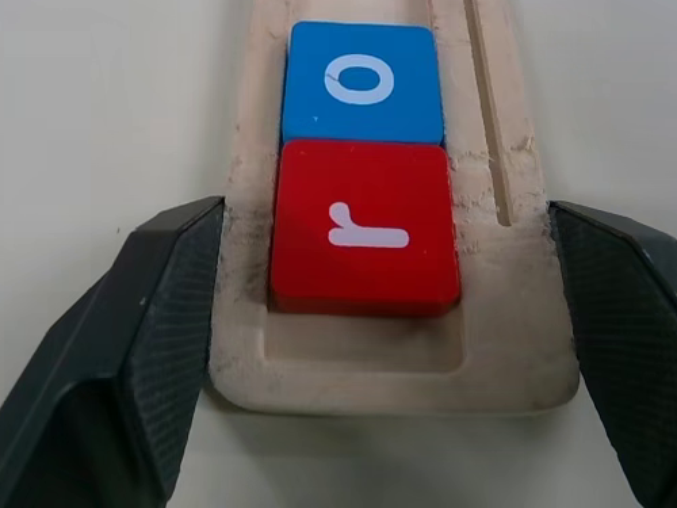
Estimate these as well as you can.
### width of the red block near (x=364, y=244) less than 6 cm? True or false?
True

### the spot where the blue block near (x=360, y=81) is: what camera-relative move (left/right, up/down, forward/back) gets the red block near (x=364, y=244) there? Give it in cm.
left: 0.0, up: 3.0, forward: 1.5

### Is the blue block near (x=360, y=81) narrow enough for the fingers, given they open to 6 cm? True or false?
True

